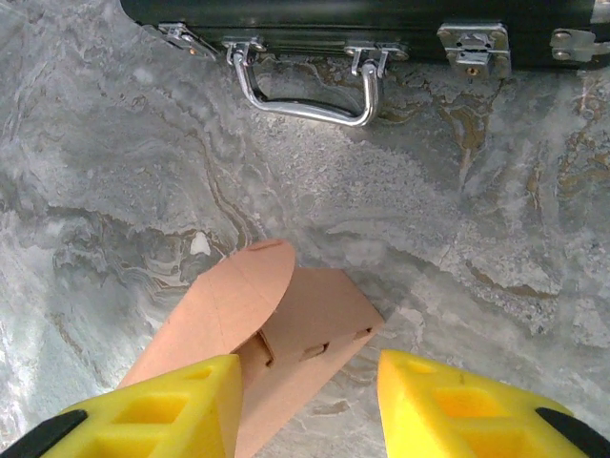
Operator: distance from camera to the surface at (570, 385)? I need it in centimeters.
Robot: 15.8 cm
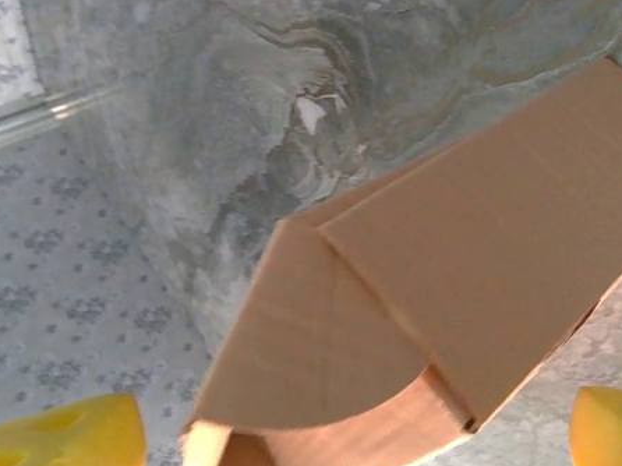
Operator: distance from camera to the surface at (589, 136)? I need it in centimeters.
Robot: 11.7 cm
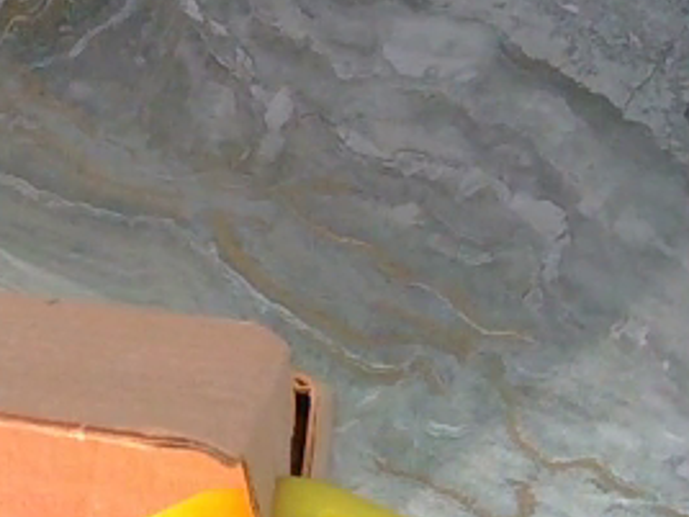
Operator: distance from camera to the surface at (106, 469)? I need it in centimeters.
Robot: 10.3 cm
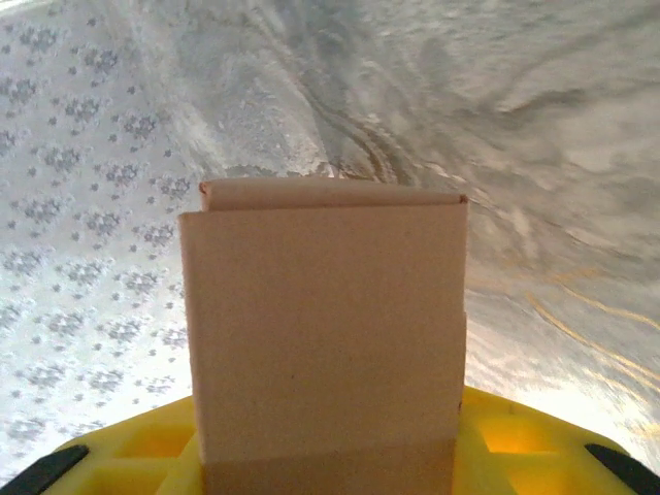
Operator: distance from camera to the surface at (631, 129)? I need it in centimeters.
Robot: 7.8 cm
